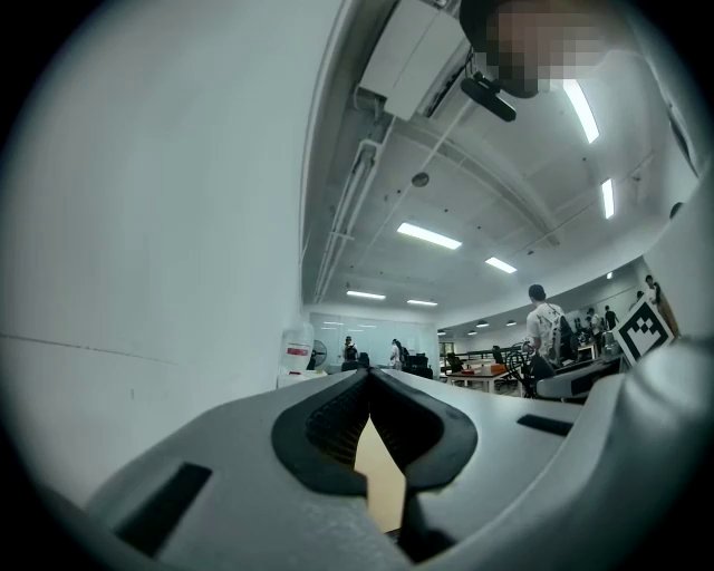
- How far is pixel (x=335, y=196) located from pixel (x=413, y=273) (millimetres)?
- Approx. 3646 mm
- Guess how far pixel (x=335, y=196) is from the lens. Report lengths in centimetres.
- Approx. 271 cm
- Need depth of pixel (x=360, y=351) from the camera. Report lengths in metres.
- Approx. 5.23 m
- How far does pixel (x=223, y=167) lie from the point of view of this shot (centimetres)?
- Approx. 25 cm
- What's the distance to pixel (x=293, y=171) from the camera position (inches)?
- Approx. 31 in
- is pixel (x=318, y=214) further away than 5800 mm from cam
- No
